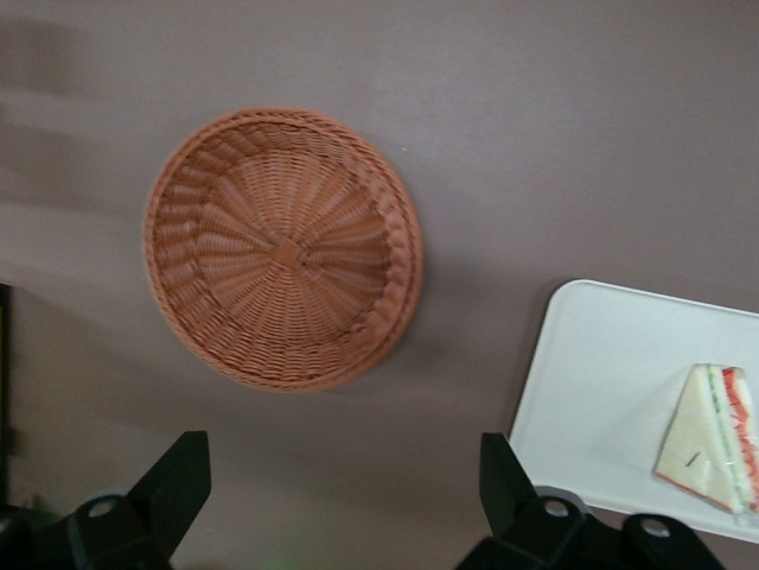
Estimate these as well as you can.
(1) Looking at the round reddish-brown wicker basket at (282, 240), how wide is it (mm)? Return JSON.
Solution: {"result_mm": 288}
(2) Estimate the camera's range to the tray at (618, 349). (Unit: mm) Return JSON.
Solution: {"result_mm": 504}
